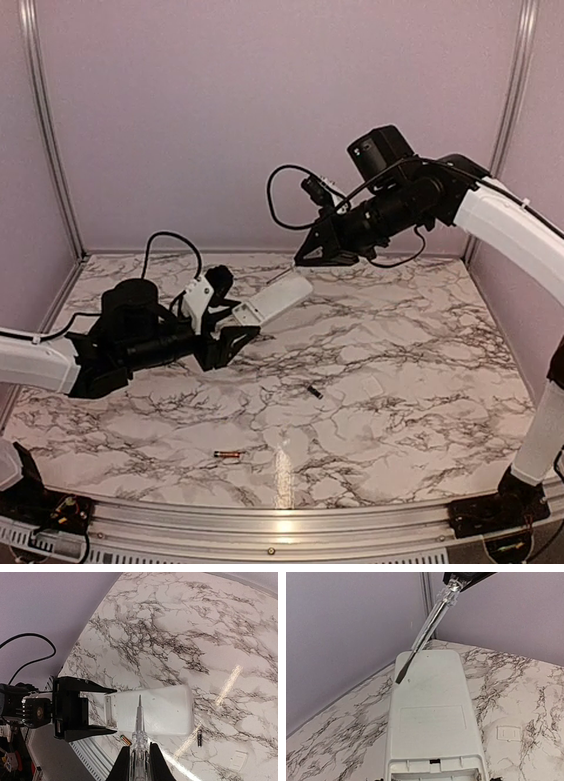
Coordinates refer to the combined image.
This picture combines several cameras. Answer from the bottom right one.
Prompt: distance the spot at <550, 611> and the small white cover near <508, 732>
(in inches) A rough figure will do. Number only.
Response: 17

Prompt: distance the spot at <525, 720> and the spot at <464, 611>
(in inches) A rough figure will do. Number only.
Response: 20

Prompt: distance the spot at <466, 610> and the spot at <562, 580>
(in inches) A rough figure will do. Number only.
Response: 15

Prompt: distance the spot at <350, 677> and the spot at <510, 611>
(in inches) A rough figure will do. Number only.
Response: 23

